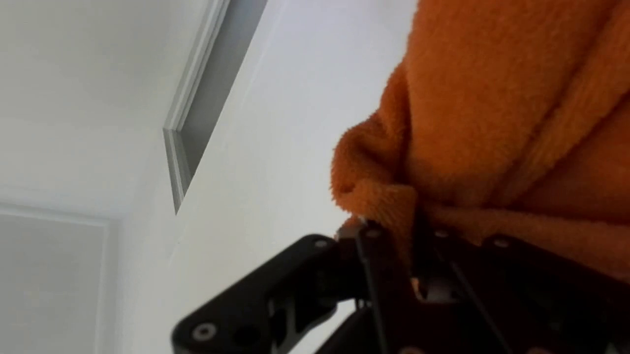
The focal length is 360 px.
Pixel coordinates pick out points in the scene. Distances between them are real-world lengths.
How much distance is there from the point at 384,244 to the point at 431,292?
0.074 ft

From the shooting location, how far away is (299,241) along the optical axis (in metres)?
0.121

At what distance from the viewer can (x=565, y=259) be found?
0.110 metres

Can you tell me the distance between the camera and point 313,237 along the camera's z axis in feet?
0.396

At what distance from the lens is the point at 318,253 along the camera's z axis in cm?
11.3

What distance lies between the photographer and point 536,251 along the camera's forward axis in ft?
0.377

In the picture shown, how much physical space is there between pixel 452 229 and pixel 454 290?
46 millimetres

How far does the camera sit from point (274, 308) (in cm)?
9.6

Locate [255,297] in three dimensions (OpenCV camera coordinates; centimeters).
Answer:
(-1.6, 3.1, 9.4)

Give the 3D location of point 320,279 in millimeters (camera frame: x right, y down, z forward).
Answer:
(1, 33, 118)

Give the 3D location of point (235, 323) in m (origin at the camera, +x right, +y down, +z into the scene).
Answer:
(-0.020, 0.035, 0.086)

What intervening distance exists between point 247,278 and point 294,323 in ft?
0.072

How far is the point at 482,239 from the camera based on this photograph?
134 mm

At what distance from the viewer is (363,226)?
133 millimetres

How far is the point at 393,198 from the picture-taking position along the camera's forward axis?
134 millimetres

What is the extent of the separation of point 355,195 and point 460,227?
0.043m
